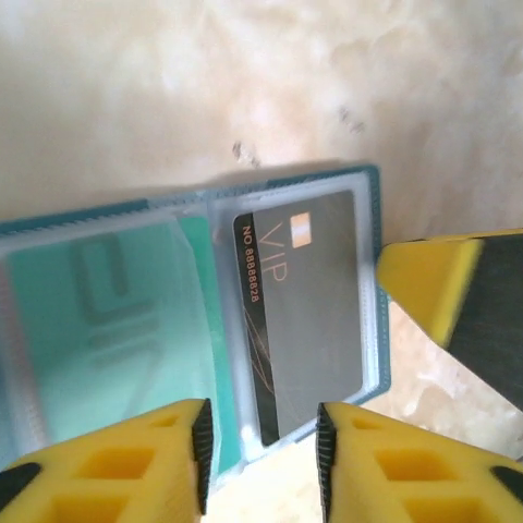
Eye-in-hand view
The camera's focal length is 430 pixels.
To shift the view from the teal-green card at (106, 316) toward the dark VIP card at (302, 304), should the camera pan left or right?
right
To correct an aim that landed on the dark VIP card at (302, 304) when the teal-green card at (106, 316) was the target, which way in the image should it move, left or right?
left
